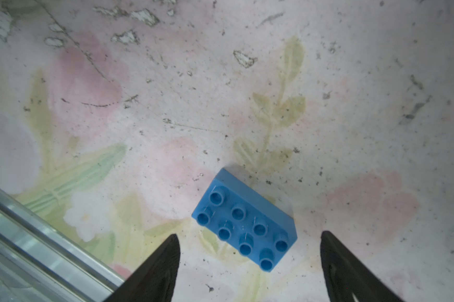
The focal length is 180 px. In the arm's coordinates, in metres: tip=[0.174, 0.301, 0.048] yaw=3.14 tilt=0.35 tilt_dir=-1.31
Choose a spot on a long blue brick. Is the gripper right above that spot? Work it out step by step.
Long blue brick: at (245, 220)
Where the gripper would land: (250, 228)
Gap right in the image: about -0.004 m
Gap up in the image: about 0.004 m
Image right, in the arm's axes = (cos(yaw), sin(yaw)) = (cos(3.14), sin(3.14)) = (-1.000, 0.002)
Image up, in the arm's axes = (-sin(yaw), cos(yaw)) = (-0.002, -1.000)
Move = gap right * image right + gap up * image up = -0.004 * (-1.000, 0.002) + 0.004 * (-0.002, -1.000) = (0.004, -0.004) m
New position = tip + move = (0.174, 0.301) + (0.004, -0.004) = (0.178, 0.297) m
Length of the move = sqrt(0.004^2 + (-0.004)^2) = 0.006 m
Lined up (within 0.02 m)? 0.006 < 0.02, so yes
